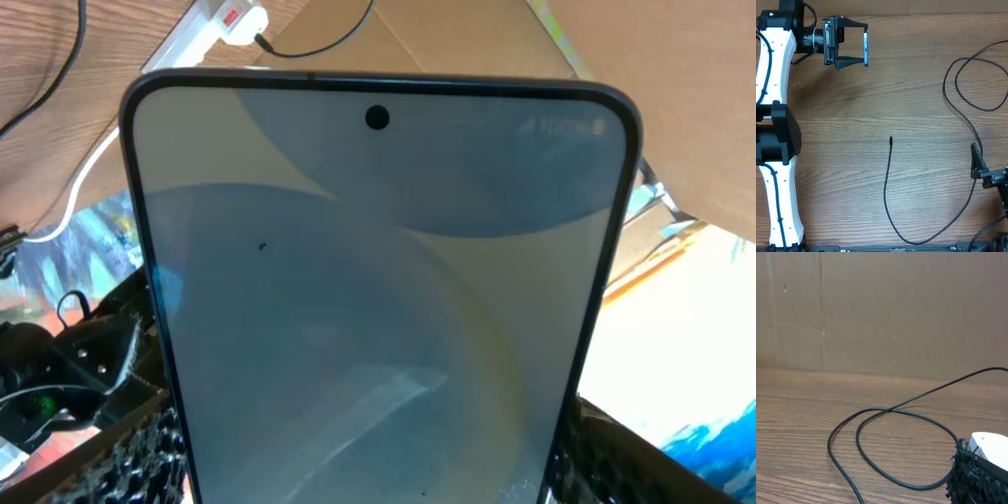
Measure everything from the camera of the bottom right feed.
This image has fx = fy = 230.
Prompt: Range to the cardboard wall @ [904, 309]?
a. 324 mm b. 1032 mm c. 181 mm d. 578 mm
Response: d. 578 mm

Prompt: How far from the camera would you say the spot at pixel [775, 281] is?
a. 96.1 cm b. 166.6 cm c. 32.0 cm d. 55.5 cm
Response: d. 55.5 cm

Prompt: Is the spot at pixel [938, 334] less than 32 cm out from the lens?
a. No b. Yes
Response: a. No

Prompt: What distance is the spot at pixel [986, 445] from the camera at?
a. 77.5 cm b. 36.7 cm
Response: b. 36.7 cm

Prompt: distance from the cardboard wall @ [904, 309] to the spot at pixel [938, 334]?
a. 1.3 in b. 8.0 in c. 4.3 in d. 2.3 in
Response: c. 4.3 in

